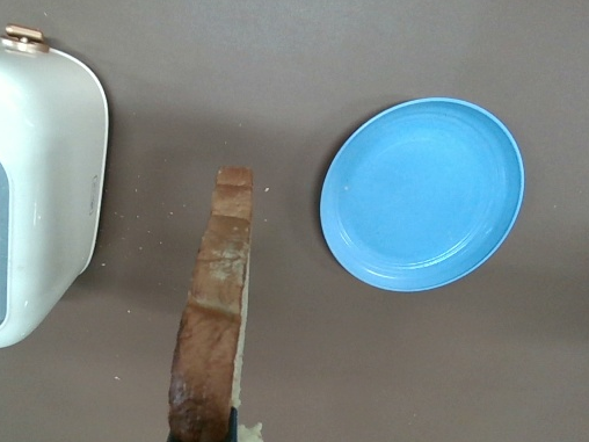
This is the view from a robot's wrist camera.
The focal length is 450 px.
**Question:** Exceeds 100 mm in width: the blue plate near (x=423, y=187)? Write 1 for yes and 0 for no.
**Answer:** 1

